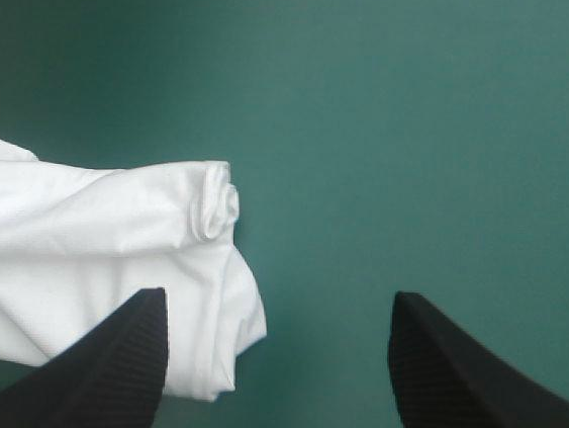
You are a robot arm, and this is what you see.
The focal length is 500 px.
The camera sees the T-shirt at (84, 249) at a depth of 317 mm.
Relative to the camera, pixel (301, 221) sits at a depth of 341 mm.
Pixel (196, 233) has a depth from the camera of 306 mm.
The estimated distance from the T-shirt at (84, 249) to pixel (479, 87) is 295 mm.
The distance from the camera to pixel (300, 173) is 347 mm.
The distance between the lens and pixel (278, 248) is 336 mm.
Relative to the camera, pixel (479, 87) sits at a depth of 365 mm.
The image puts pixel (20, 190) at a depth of 325 mm.
